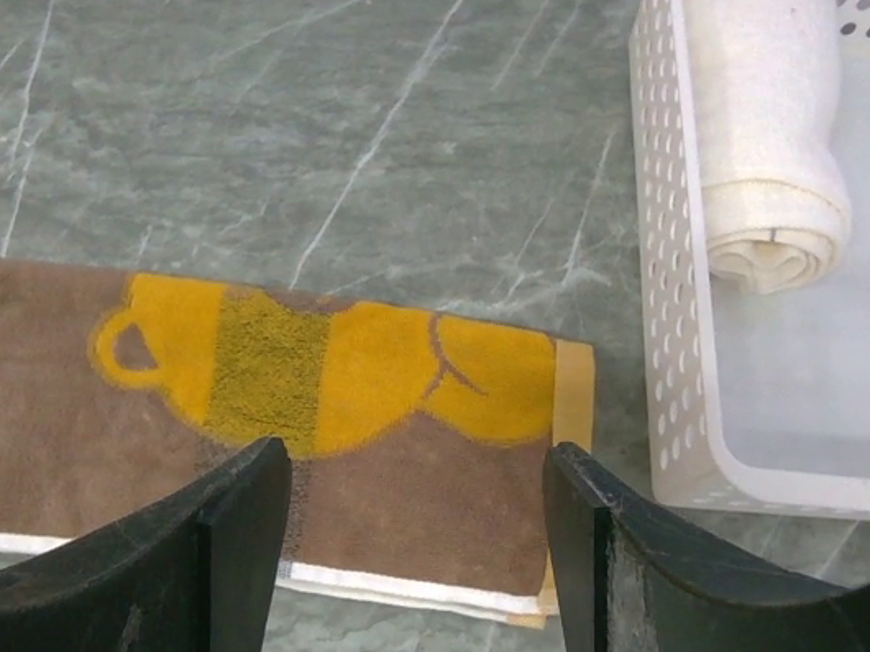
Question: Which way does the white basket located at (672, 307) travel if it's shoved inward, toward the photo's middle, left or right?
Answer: left

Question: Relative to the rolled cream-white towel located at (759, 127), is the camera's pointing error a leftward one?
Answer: yes

